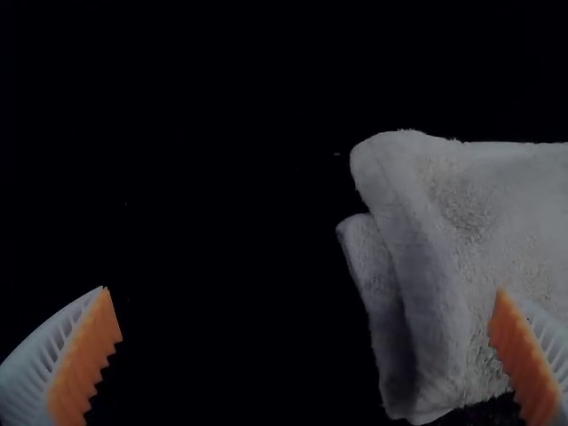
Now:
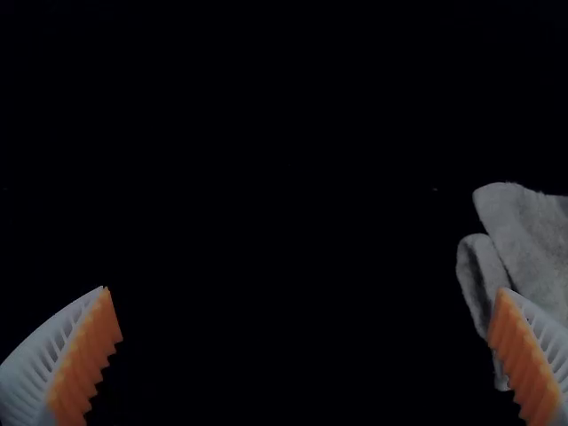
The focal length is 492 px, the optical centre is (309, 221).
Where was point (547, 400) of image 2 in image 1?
on the gripper
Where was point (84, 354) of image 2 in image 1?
on the gripper
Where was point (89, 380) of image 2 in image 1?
on the gripper
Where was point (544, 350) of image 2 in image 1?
on the gripper
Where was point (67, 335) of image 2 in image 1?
on the gripper
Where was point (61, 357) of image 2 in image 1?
on the gripper
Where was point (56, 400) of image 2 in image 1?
on the gripper
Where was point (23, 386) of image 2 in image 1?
on the gripper
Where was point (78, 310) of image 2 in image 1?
on the gripper
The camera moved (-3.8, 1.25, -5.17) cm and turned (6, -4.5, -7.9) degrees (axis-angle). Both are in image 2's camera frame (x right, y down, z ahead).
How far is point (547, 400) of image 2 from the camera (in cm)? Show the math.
Same point in image 1: it moves with the camera, so can't triangulate
Depth by eye ≈ 8.5 cm
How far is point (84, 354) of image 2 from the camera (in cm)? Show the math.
Same point in image 1: it moves with the camera, so can't triangulate
Depth by eye ≈ 9.5 cm
